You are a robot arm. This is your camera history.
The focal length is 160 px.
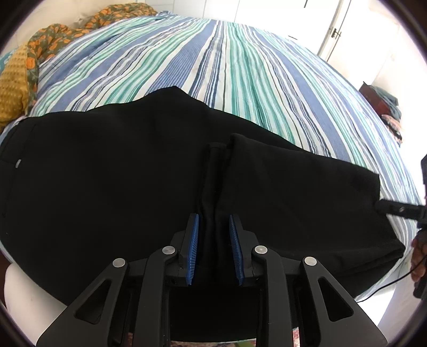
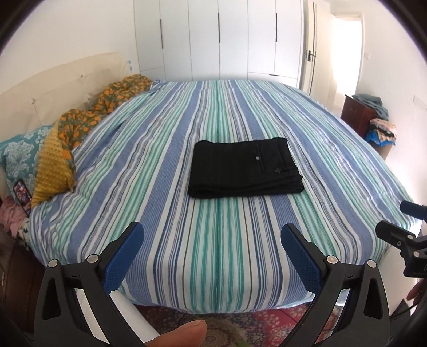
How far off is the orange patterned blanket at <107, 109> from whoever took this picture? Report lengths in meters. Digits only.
0.857
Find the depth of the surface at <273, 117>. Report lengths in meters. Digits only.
0.767
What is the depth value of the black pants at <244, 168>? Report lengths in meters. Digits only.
0.462
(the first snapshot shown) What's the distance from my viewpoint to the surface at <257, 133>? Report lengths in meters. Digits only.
0.178
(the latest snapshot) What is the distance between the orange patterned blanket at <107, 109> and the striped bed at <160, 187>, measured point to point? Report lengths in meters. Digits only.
0.828
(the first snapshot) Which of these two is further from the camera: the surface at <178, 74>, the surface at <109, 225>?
surface at <178, 74>
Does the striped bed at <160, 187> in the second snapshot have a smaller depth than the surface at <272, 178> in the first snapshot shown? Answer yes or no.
No.
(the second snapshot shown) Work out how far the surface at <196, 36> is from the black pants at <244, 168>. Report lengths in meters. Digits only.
2.205
